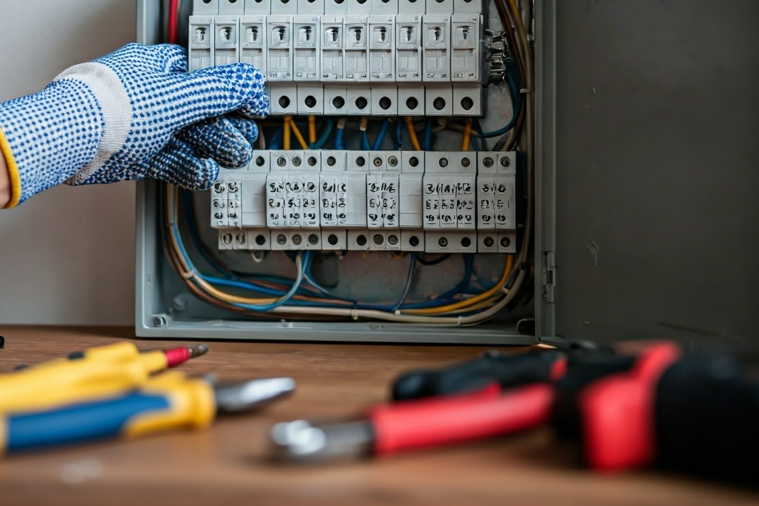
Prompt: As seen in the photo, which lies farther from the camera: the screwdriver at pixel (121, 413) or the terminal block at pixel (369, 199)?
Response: the terminal block

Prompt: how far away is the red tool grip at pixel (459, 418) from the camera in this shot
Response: 0.536 m

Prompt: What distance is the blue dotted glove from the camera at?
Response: 0.798 m

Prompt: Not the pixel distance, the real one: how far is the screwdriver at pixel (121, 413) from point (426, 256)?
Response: 0.398 m

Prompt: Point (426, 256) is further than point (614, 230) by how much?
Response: 0.136 m

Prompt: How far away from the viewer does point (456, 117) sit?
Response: 0.886 m

